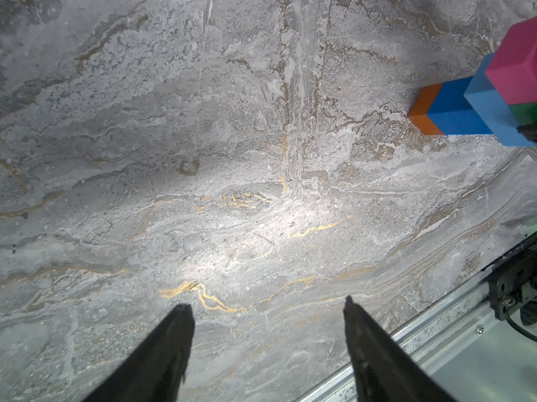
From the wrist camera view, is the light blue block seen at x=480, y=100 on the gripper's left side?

no

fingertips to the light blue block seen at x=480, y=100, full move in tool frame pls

right 14.2 cm / up 6.7 cm / forward 10.1 cm

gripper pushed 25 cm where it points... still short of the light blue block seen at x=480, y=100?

no

